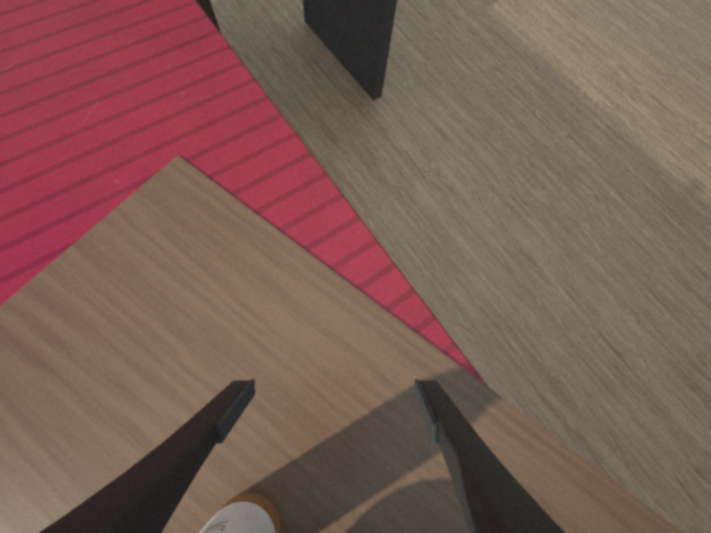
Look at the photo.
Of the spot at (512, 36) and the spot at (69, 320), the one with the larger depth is the spot at (512, 36).
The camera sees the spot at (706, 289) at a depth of 1.176 m.
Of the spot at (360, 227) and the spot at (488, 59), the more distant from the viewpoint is the spot at (488, 59).
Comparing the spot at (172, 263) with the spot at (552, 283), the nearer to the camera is the spot at (172, 263).
